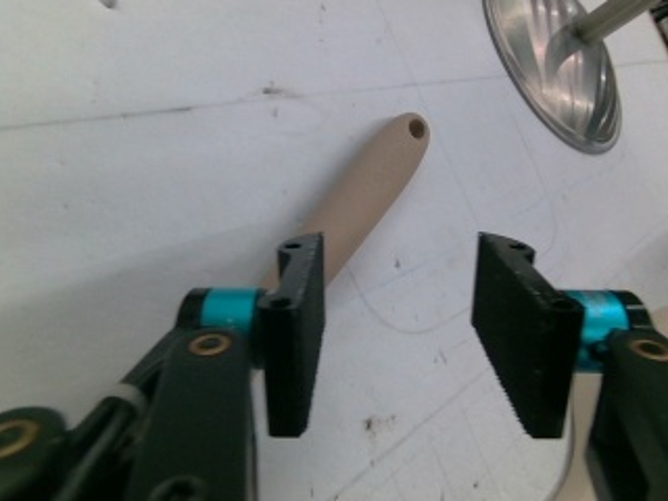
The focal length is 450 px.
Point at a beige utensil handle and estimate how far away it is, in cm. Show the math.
Pixel: (368, 188)
Edge pixels: (343, 176), (385, 209)
Size in pixels = sqrt((385 - 343)^2 + (209 - 176)^2) = 53 px
True size ≈ 2.0 cm
Depth = focal length * true size / size in pixels = 450 * 2.0 / 53 = 17.0 cm
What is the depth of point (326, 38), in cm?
18.4
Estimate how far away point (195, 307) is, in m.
0.076
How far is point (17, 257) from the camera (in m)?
0.106
